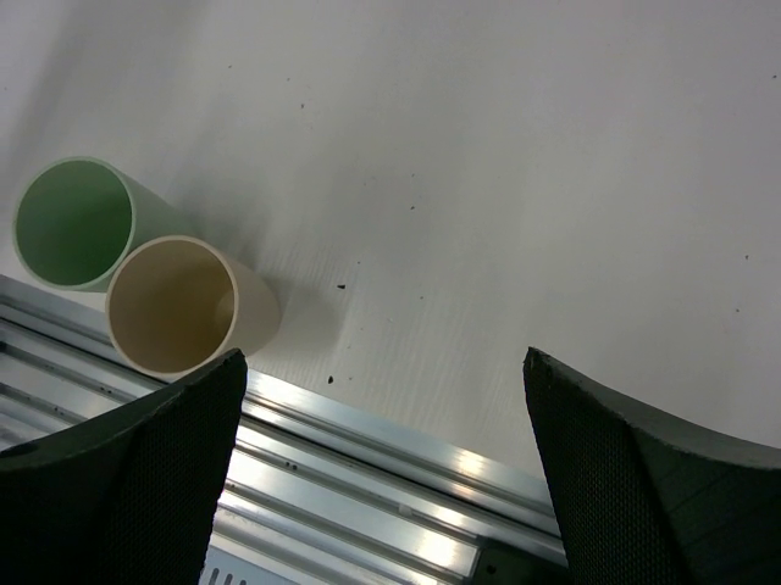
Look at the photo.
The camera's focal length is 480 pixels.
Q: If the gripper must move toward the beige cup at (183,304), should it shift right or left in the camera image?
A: left
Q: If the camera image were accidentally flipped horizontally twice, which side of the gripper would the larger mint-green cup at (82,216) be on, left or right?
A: left
